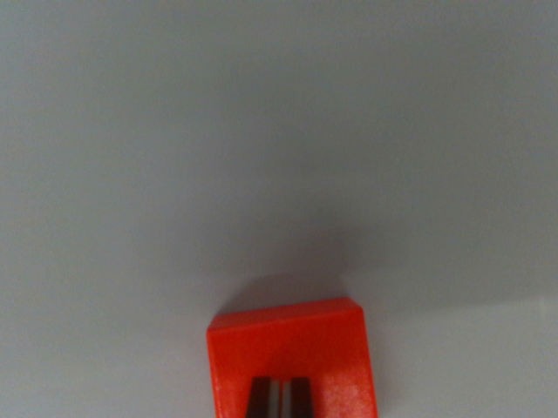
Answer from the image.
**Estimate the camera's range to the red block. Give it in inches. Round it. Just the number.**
6

